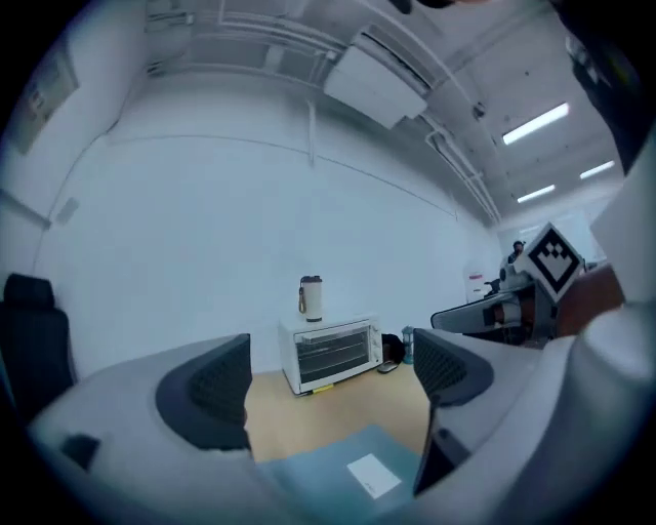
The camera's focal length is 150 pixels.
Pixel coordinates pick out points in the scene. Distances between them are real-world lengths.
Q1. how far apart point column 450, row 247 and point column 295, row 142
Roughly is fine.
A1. Just about 2.26 m.

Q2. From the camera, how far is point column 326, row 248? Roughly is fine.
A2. 0.97 m, roughly.

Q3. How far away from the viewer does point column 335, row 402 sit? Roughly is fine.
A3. Point column 335, row 402 sits about 0.44 m away.

